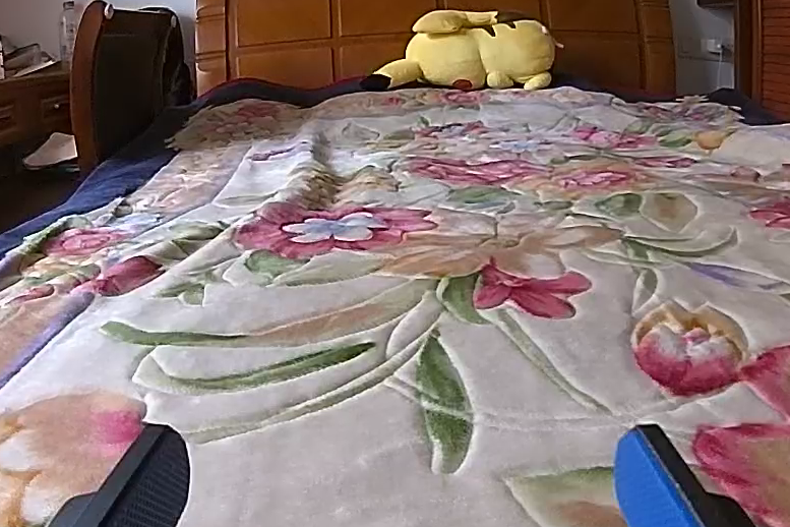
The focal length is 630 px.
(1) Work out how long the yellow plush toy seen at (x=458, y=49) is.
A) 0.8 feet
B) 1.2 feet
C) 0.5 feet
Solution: B)
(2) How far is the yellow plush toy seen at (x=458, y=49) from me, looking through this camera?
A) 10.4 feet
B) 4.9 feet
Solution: B)
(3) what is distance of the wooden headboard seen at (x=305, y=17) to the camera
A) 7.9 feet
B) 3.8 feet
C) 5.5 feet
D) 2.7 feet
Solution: C)
